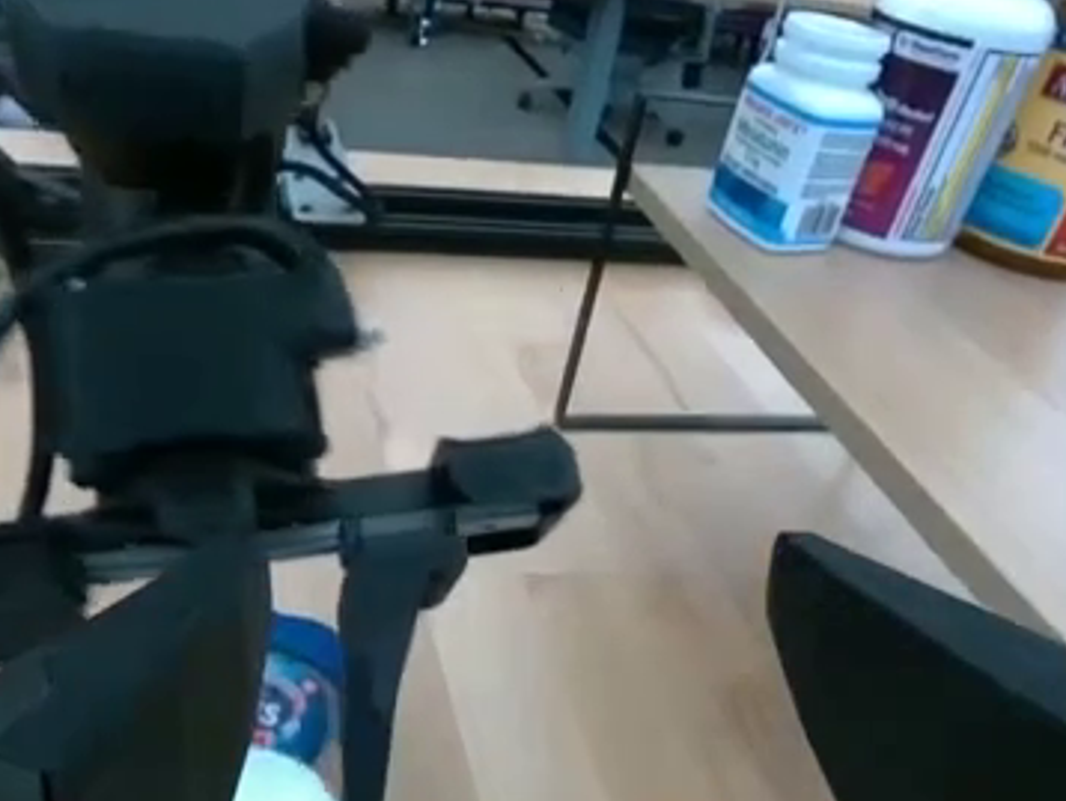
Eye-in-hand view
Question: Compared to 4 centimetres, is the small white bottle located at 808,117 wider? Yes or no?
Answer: Yes.

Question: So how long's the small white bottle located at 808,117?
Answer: 8.7 centimetres.

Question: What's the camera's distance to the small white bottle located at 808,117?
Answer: 35.6 centimetres.

